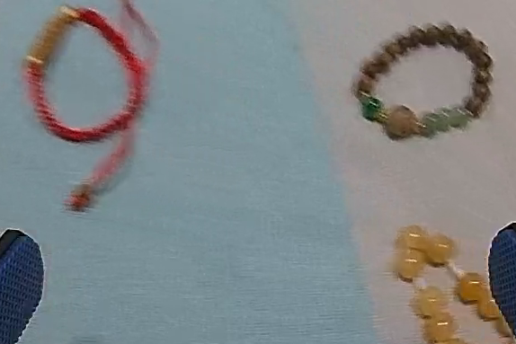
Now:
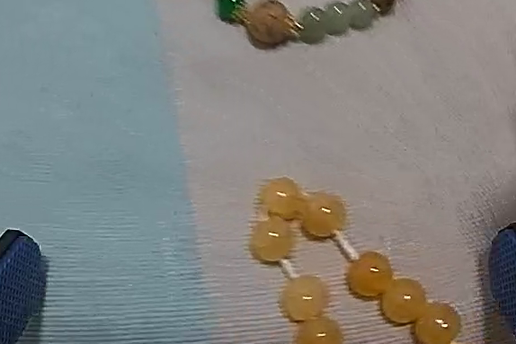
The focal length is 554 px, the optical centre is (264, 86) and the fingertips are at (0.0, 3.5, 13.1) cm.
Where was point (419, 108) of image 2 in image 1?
[499, 181]
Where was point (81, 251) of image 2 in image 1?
[279, 274]
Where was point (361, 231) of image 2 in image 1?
[465, 260]
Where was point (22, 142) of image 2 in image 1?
[229, 199]
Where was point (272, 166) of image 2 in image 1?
[407, 217]
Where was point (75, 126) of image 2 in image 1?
[268, 189]
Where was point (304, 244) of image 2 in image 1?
[428, 268]
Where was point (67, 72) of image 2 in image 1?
[258, 150]
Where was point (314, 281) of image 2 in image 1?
[437, 290]
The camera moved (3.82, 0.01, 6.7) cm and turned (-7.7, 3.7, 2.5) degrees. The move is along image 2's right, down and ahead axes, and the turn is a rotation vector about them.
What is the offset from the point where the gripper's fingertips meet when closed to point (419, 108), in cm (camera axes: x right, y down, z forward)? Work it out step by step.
In image 1: (499, 181)
Lens distortion: too large to triangulate
Depth ≈ 14.1 cm
Right of the camera ≈ 4.1 cm
Down from the camera ≈ 0.6 cm
From the fingertips = (right, down, depth) − fingertips = (4.1, 0.6, 14.1) − (0.0, 3.5, 13.1) = (4.1, -2.9, 1.0) cm
Between the fingers? no
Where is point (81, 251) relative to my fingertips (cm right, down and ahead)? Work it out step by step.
In image 1: (279, 274)
Lens distortion: too large to triangulate
Depth ≈ 11.8 cm
Right of the camera ≈ -4.2 cm
Down from the camera ≈ 3.8 cm
From the fingertips = (right, down, depth) − fingertips = (-4.2, 3.8, 11.8) − (0.0, 3.5, 13.1) = (-4.2, 0.3, -1.3) cm
Between the fingers? maybe
